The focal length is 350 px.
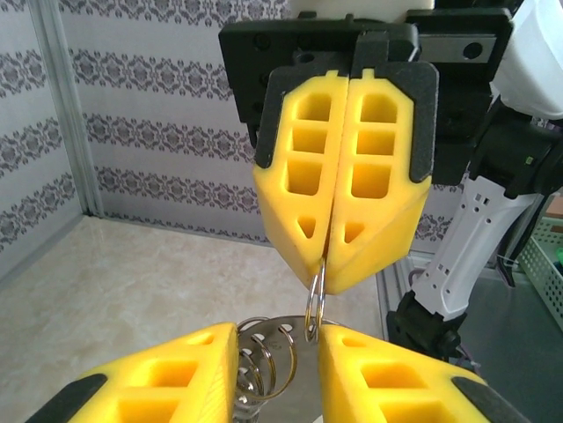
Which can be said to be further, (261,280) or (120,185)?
(120,185)

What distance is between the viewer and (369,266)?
0.10 metres

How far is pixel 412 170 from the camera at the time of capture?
0.10 meters

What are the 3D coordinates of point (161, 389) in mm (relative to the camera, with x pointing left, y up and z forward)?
(20, -31, 60)

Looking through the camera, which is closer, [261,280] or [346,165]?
[346,165]

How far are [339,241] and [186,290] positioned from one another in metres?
0.63

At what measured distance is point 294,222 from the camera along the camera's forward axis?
9.7cm

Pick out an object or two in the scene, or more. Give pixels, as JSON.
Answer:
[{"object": "grey metal keyring", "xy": [264, 351]}]

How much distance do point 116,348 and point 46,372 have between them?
9.9 centimetres

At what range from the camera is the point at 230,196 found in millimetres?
842

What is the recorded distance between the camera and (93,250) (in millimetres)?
749

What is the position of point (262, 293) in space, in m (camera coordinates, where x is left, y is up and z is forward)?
(0.026, -0.156, 0.682)

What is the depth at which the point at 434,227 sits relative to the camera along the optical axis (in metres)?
0.79

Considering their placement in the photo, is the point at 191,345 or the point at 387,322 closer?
the point at 191,345

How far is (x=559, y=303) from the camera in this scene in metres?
0.66

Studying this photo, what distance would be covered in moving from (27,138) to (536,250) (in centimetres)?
109.4

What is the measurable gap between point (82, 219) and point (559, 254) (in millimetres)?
1085

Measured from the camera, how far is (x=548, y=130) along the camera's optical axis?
14.02 inches
